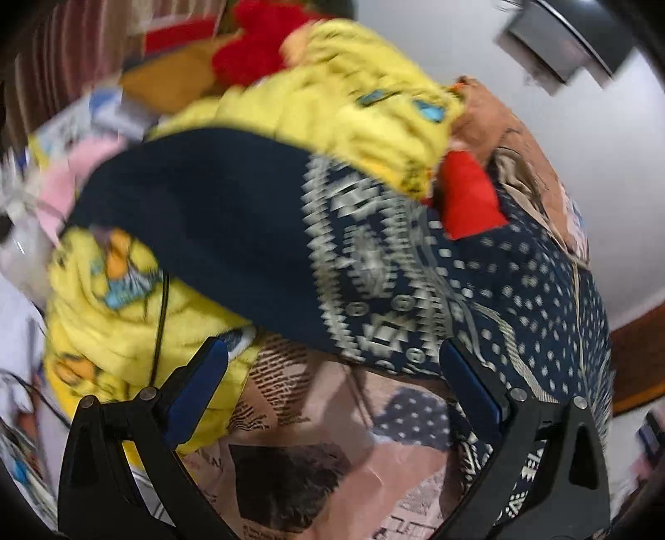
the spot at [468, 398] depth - 7.5 cm
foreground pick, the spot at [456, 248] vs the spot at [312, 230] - The spot at [312, 230]
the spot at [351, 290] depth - 15.8 cm
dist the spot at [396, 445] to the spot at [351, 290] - 11.1 cm
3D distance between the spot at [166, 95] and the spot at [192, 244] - 30.1 cm
